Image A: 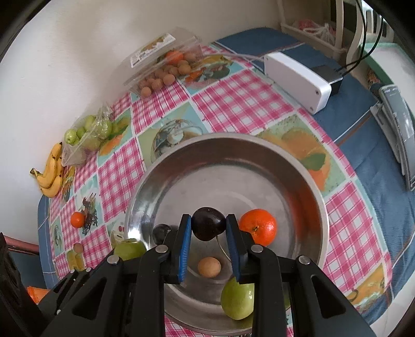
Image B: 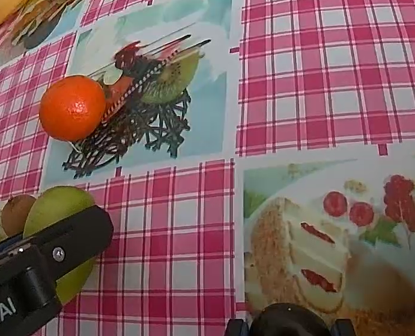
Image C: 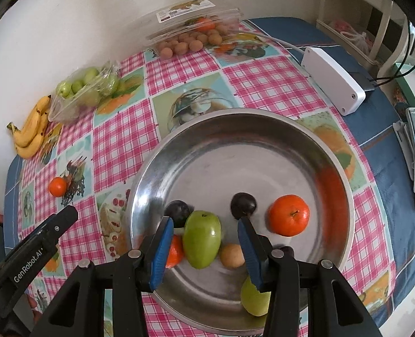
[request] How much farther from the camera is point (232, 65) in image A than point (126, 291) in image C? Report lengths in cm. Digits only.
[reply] 20.1
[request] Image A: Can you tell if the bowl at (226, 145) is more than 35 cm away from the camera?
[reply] nope
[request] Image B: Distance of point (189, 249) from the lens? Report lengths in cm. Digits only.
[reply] 15.1
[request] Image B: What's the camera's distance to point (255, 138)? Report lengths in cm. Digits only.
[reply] 15.8
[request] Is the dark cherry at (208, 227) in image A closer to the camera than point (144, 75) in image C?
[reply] yep
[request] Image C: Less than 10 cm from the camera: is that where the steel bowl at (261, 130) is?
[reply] nope
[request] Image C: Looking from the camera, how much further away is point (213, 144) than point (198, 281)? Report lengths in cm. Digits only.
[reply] 4.3
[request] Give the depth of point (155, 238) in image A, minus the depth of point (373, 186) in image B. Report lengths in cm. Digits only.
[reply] 4.7
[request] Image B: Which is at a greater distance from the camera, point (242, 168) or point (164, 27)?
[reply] point (164, 27)
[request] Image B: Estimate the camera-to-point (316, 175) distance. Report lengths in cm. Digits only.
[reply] 14.1
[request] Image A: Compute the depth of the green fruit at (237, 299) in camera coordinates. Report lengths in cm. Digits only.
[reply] 11.6
